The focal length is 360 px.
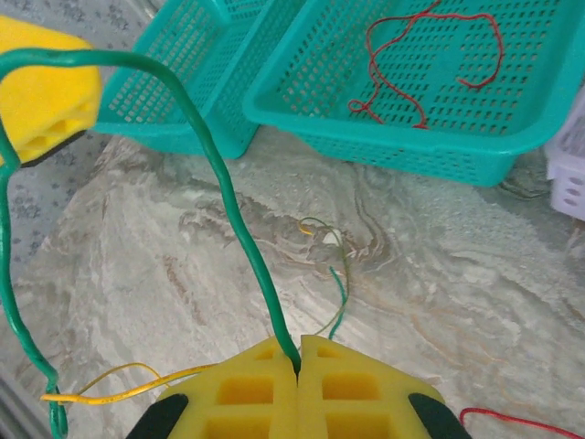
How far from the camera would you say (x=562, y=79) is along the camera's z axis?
0.694 ft

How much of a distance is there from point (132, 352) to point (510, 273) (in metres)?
0.388

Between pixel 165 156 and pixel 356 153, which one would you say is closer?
pixel 356 153

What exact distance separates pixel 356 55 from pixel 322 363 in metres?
0.433

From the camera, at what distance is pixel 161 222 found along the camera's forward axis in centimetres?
48.8

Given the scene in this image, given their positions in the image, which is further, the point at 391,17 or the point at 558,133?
the point at 391,17

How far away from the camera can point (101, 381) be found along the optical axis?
1.318ft

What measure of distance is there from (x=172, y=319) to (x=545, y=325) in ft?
1.145

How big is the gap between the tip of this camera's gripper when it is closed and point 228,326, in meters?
0.286

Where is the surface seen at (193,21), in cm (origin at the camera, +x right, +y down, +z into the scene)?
(-17.3, -34.2, 61.0)

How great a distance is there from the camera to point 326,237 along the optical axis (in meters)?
0.359

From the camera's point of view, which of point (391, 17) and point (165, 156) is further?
point (165, 156)

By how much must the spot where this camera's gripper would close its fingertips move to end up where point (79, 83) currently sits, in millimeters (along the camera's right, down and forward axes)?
(-66, -77, 14)

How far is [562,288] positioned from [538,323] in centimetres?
3.1

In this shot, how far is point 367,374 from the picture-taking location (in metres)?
0.071

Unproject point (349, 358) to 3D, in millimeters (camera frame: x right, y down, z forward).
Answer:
(12, 30, 78)

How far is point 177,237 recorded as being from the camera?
1.505 ft

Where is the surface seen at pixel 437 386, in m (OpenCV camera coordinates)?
(0.105, 0.121, 0.258)

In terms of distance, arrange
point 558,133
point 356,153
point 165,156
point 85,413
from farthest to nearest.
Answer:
point 165,156, point 85,413, point 356,153, point 558,133

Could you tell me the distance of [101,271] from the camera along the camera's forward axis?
49.8 centimetres

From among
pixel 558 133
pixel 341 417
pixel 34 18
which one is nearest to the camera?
pixel 341 417

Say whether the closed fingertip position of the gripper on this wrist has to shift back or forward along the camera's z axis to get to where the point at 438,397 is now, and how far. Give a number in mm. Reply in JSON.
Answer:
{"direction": "back", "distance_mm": 31}

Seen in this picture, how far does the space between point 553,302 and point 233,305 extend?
276 millimetres

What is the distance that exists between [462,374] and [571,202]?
14.5cm

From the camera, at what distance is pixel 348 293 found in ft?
1.055

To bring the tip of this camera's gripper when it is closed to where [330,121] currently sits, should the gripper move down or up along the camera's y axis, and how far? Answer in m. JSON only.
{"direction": "up", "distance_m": 0.114}

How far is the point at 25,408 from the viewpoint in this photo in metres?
0.437
